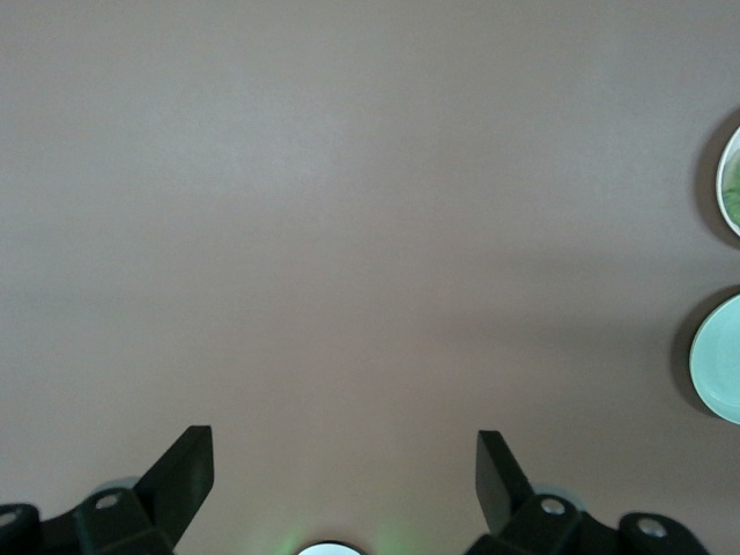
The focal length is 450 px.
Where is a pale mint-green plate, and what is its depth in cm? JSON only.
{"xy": [715, 349], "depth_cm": 60.2}
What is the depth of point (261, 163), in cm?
60.5
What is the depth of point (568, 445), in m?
0.655
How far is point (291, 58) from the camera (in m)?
0.575
